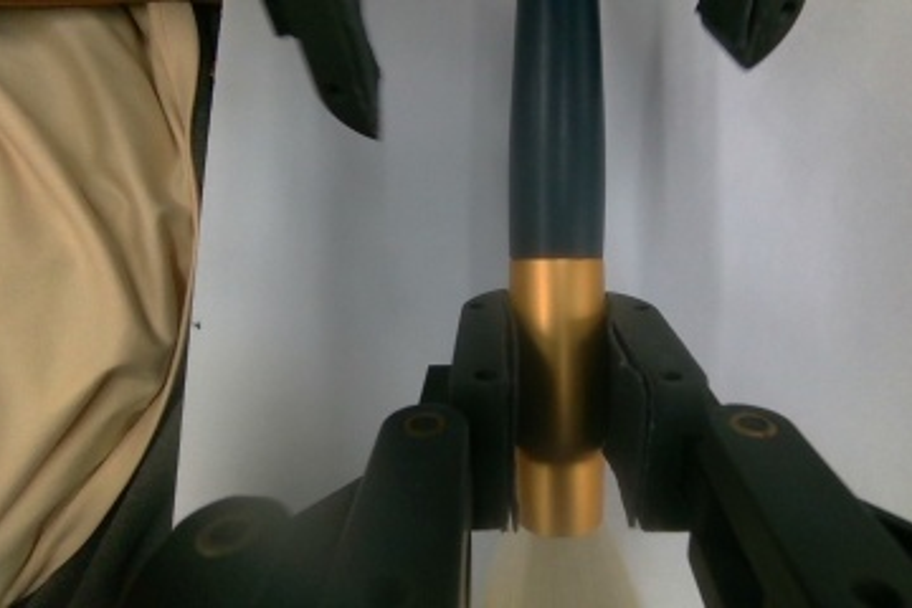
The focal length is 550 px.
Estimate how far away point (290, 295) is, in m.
0.155
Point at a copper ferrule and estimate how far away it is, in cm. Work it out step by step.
Pixel: (556, 285)
Edge pixels: (557, 259), (557, 535)
Span in the image = 535 - 259 = 276 px
Physical span ≈ 4.2 cm
Distance from the camera = focal length · physical span / span in the image = 550 · 4.2 / 276 = 8.4 cm
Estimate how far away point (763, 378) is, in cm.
14.3
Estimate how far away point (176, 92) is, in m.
0.262
